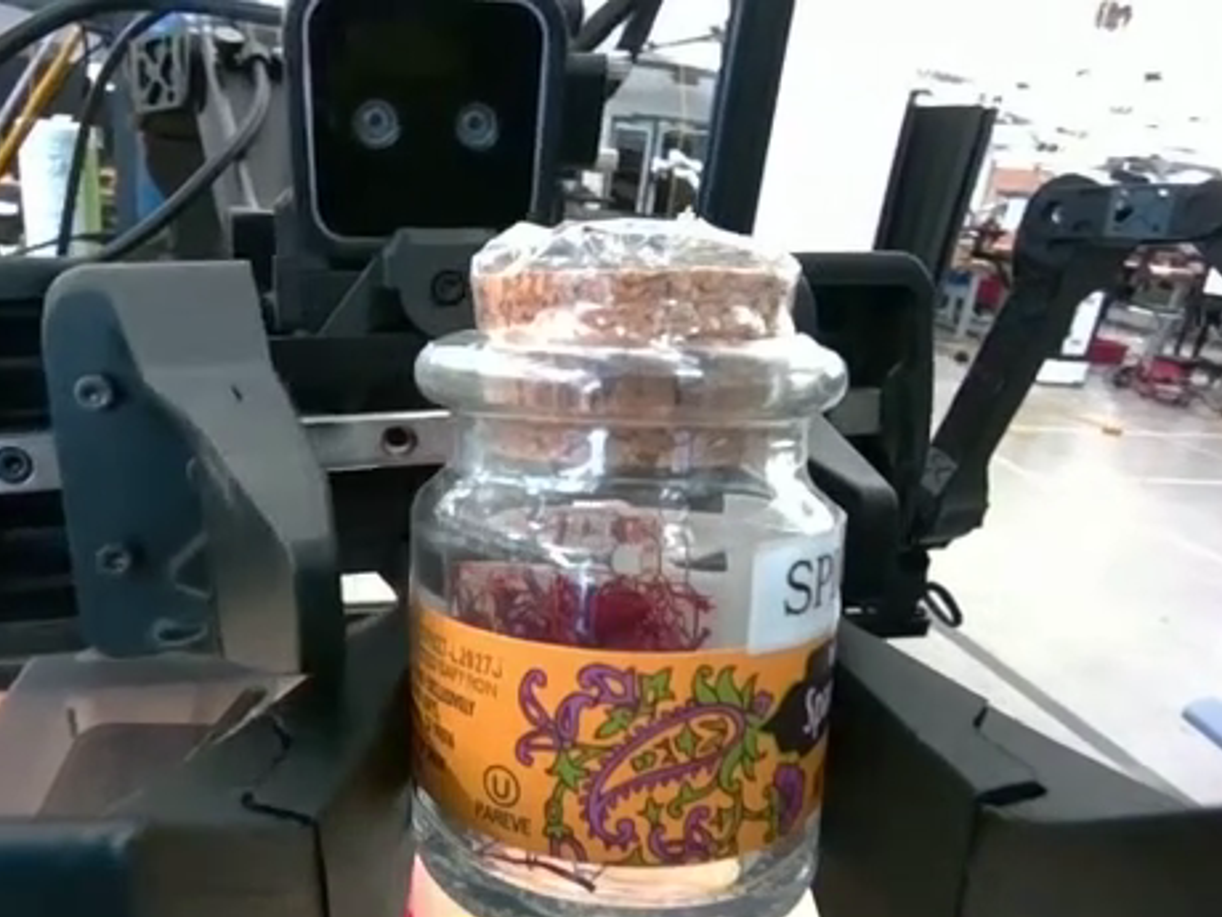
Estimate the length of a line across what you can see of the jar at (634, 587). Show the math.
Physical span ≈ 3.8 cm
Edge pixels: (413, 580), (838, 594)
Span in the image = sqrt((838 - 413)^2 + (594 - 580)^2) = 425 px
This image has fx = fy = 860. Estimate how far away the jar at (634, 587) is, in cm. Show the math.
Distance = focal length * physical span / span in the image = 860 * 3.8 / 425 = 7.7 cm
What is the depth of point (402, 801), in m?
0.084
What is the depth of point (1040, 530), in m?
3.578
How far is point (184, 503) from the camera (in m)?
0.123
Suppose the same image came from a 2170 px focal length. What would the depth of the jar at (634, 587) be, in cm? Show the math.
Distance = focal length * physical span / span in the image = 2170 * 3.8 / 425 = 19.4 cm
